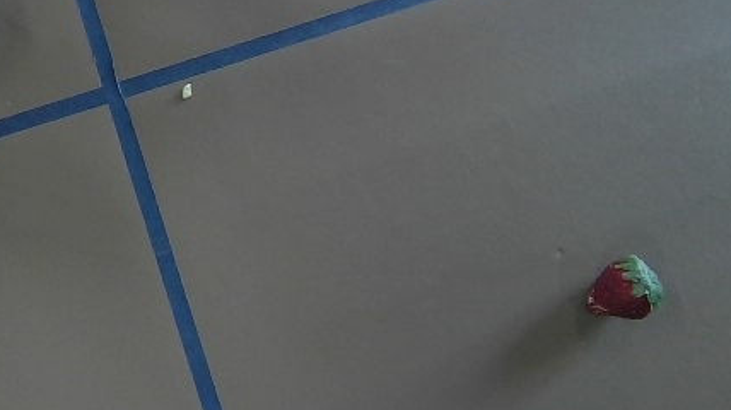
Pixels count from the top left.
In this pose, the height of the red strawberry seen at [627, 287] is 0.030 metres.
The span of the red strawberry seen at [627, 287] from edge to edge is 0.034 metres.
